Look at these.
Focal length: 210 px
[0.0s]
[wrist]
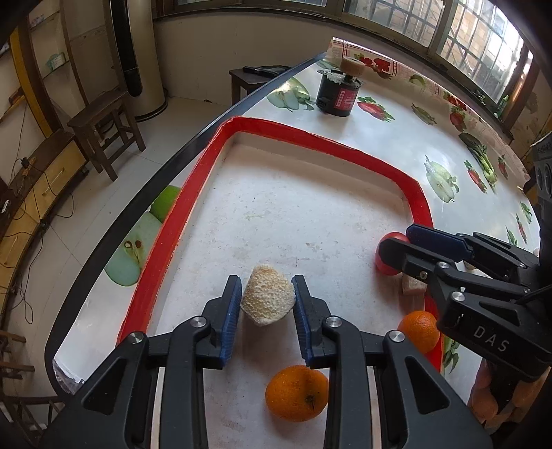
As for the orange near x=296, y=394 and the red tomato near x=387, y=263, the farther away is the red tomato.
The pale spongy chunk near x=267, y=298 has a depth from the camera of 10 centimeters.
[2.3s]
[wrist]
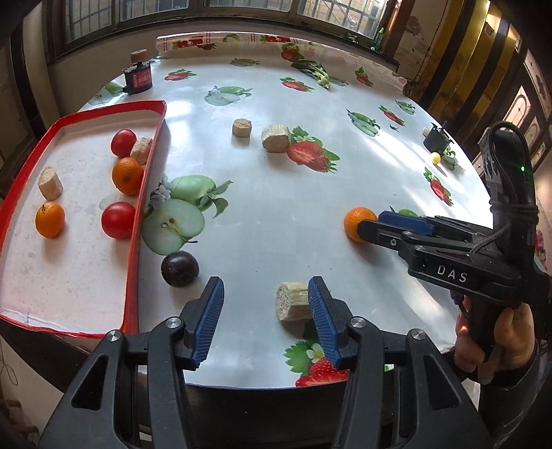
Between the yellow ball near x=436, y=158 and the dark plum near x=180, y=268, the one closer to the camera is the dark plum.
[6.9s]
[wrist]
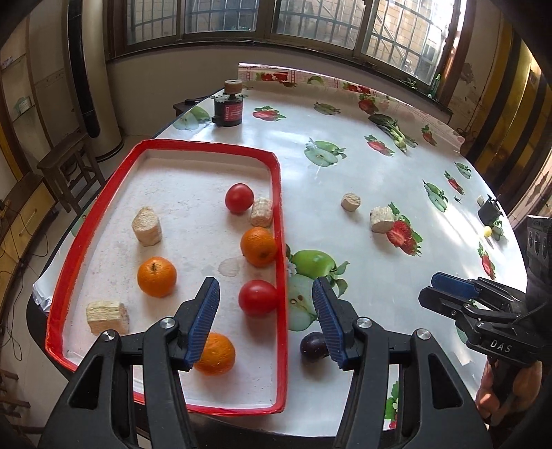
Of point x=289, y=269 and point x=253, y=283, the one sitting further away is point x=289, y=269.
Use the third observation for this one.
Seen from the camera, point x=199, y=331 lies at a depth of 8 centimeters.
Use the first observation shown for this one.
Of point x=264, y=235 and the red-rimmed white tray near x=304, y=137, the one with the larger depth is the red-rimmed white tray near x=304, y=137.
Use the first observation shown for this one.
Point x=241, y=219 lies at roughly 16 centimeters from the camera.
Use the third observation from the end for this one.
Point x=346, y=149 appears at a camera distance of 18 centimeters.
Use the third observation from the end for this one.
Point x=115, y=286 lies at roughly 12 centimeters from the camera.
